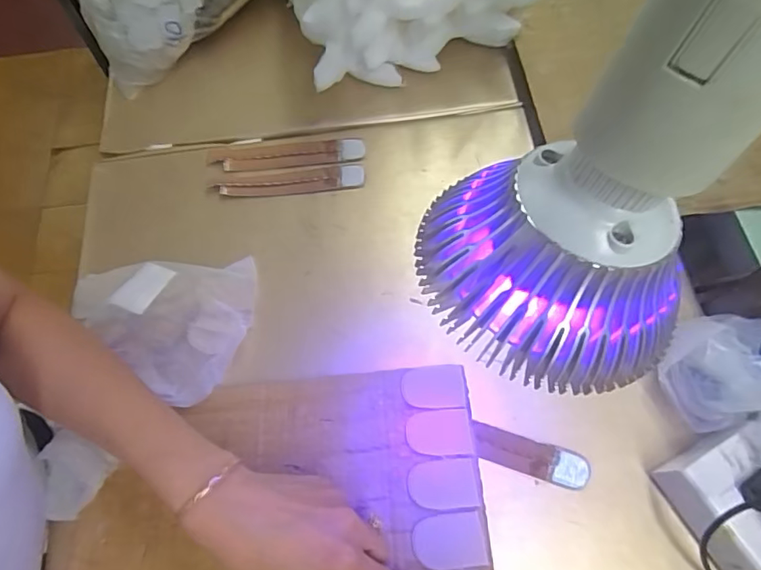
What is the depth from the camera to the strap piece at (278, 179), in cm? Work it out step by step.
Edge pixels: (213, 188), (364, 173)
Actual size across the line of sight ≈ 14.6 cm
Apparent size = √((364 − 213)² + (188 − 173)²) = 152 px
Focal length ≈ 510 px
Distance = focal length × actual size / apparent size = 510 × 14.6 / 152 = 49.0 cm
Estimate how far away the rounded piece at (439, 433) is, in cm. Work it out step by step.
Edge pixels: (405, 434), (472, 434)
Actual size across the line of sight ≈ 5.0 cm
Apparent size = 472 − 405 = 67 px
Distance = focal length × actual size / apparent size = 510 × 5.0 / 67 = 38.1 cm
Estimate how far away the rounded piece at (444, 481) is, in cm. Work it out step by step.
Edge pixels: (407, 485), (481, 485)
Actual size across the line of sight ≈ 5.2 cm
Apparent size = 481 − 407 = 74 px
Distance = focal length × actual size / apparent size = 510 × 5.2 / 74 = 35.8 cm
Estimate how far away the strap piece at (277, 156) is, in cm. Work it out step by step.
Edge pixels: (209, 161), (365, 149)
Actual size across the line of sight ≈ 15.4 cm
Apparent size = √((365 − 209)² + (161 − 149)²) = 156 px
Distance = focal length × actual size / apparent size = 510 × 15.4 / 156 = 50.3 cm
